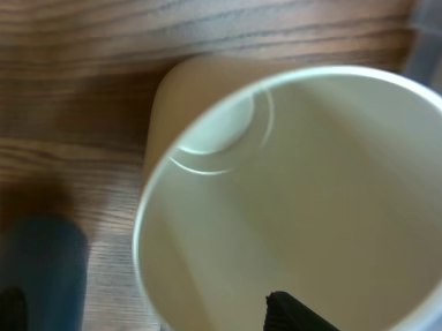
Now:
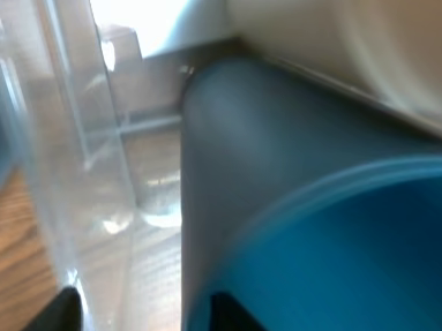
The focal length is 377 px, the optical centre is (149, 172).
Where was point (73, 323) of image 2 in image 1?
on the gripper
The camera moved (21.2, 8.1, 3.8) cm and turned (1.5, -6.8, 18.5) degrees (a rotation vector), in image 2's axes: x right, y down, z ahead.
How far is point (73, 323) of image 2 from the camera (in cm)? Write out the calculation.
Match in image 1: it moves with the camera, so can't triangulate
Depth ≈ 8.4 cm
